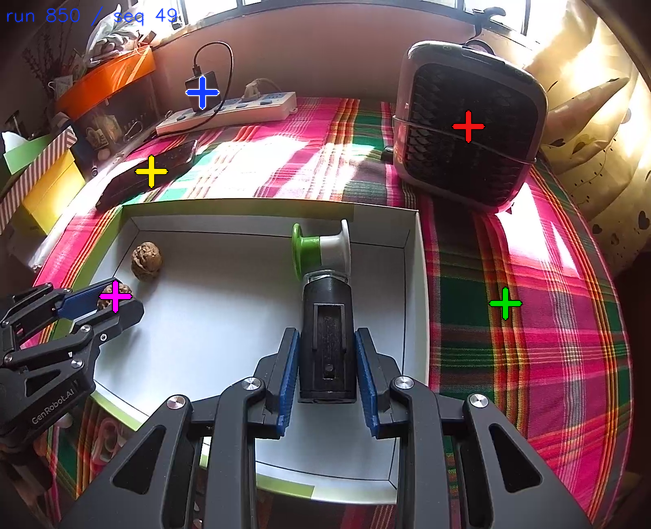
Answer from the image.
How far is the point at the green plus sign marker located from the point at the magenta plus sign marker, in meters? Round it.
around 0.26m

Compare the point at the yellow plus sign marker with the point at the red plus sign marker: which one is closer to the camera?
the point at the red plus sign marker

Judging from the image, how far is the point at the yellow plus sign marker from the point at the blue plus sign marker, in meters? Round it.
around 0.17m

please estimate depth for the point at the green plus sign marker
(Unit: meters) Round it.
around 0.14m

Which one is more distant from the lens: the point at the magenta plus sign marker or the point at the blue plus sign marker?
the point at the blue plus sign marker

